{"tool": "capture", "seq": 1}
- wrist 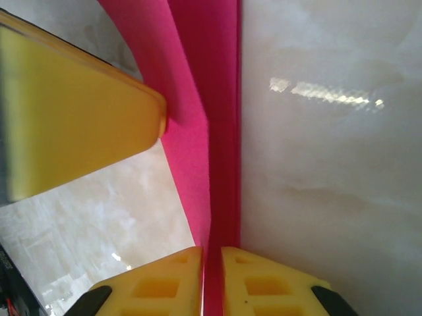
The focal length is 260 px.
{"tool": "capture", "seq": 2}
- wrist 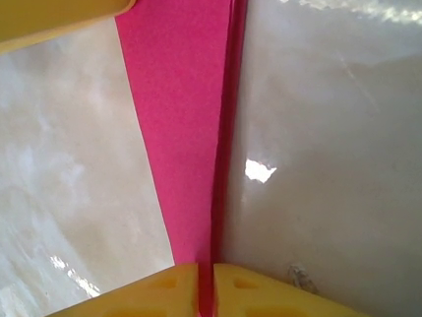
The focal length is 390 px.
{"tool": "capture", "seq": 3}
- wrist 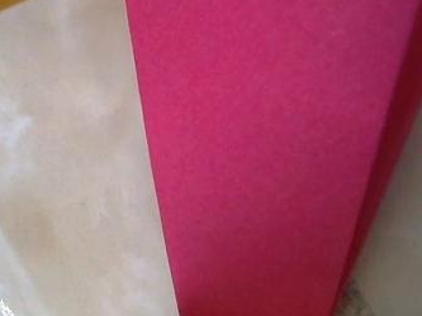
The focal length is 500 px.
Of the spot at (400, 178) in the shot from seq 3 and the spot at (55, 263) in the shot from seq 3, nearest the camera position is the spot at (400, 178) in the shot from seq 3.
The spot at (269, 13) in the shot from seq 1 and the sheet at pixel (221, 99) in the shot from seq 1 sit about 0.027 metres from each other.
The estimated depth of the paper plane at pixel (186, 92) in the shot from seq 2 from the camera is 0.082 metres.
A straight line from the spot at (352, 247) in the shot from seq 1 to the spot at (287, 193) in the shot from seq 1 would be 0.022 metres long.
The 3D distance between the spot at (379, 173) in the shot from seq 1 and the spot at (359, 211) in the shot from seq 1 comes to 0.011 metres.
